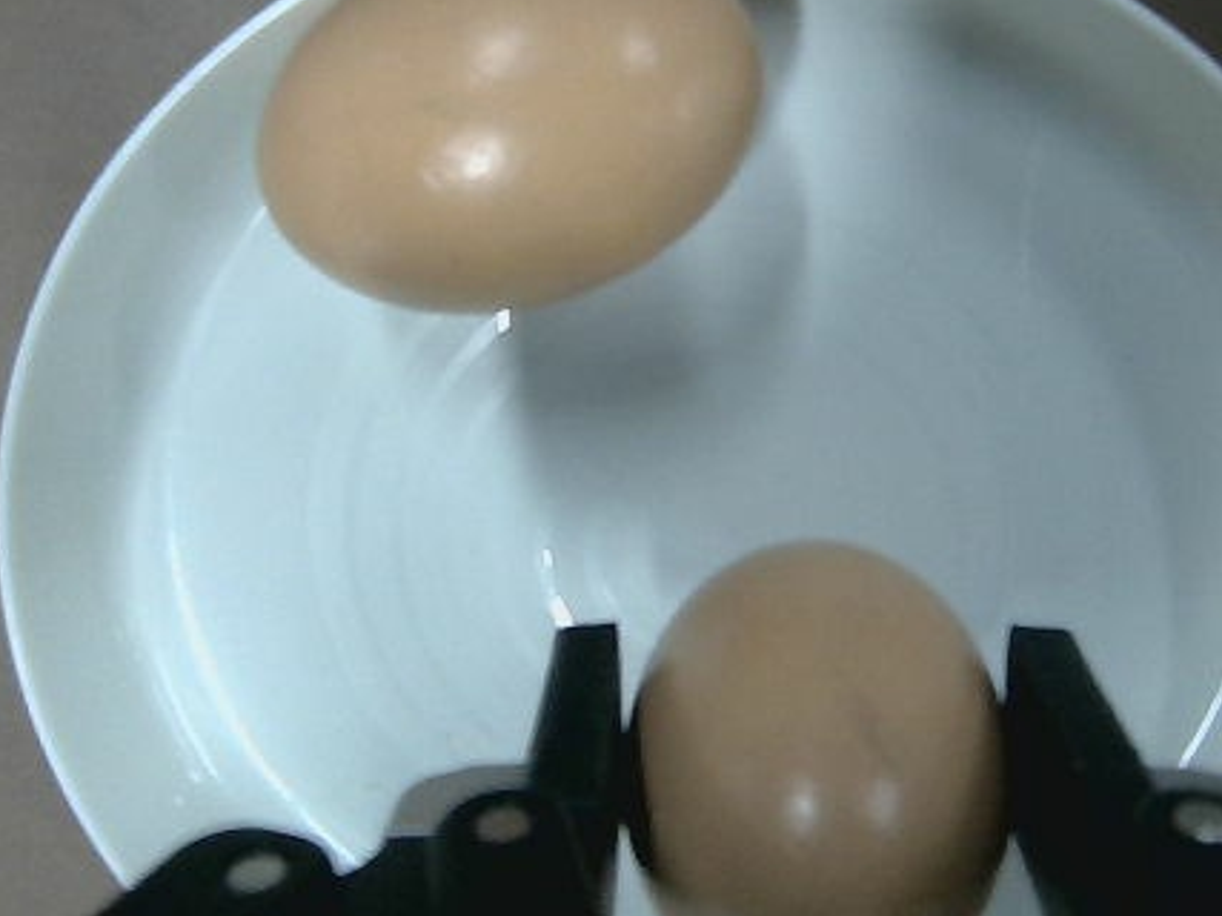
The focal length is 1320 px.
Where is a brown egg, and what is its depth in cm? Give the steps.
Position in the image: (525, 104)
Edges: (264, 115), (754, 115)
Apparent size = 754 − 264 = 490 px
True size ≈ 5.5 cm
Distance from the camera = focal length × true size ÷ apparent size = 1320 × 5.5 ÷ 490 = 14.8 cm
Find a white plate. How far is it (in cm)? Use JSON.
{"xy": [1023, 319], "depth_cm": 17.6}
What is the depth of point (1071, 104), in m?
0.164
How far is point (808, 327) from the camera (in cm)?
17.7
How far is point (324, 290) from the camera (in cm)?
17.7
